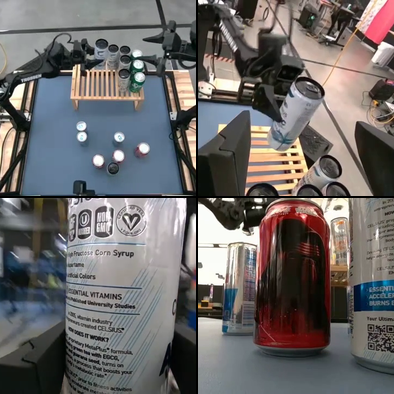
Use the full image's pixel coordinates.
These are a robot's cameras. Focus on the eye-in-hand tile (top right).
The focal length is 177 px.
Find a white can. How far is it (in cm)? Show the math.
Location: (296, 111)
Edges: (281, 106), (308, 123)
Size in pixels = sqrt((308 - 281)^2 + (123 - 106)^2) = 32 px
True size ≈ 5.8 cm
Distance = focal length * true size / size in pixels = 177 * 5.8 / 32 = 32.1 cm
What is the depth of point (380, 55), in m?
5.301
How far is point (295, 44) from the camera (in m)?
4.046
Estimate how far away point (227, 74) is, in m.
2.335
